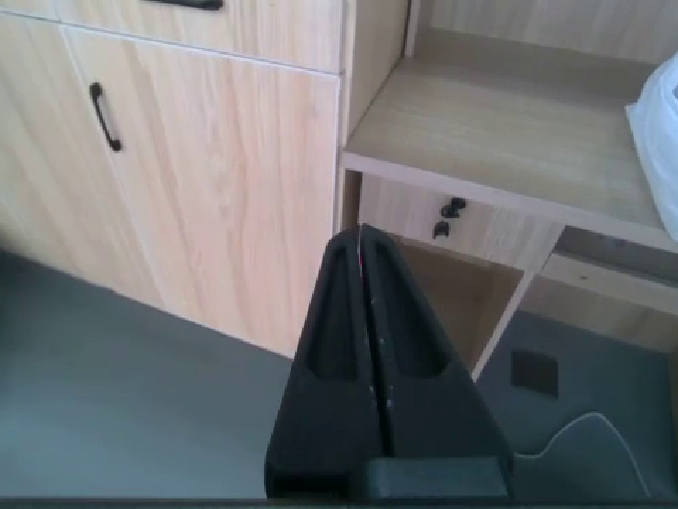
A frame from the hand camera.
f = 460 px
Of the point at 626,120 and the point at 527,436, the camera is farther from the point at 527,436.
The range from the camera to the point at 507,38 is 77.6 centimeters.
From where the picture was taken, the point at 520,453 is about 91.9 centimeters away.
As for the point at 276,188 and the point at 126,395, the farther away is the point at 126,395.
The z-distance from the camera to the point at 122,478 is 82.3 centimeters.
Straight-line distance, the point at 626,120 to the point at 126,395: 98.4 centimeters.
